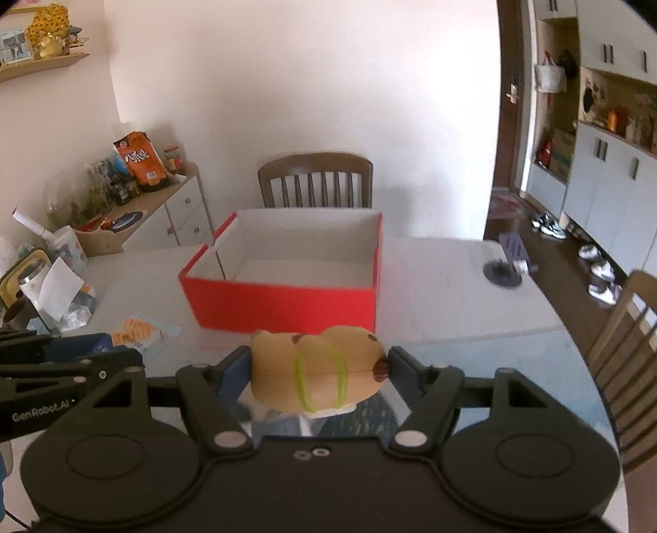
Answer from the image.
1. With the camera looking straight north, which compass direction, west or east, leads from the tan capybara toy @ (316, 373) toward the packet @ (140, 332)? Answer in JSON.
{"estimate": "west"}
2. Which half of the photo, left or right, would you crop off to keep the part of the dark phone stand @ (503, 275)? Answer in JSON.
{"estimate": "left"}
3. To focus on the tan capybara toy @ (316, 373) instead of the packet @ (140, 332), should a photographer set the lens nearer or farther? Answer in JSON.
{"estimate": "nearer"}
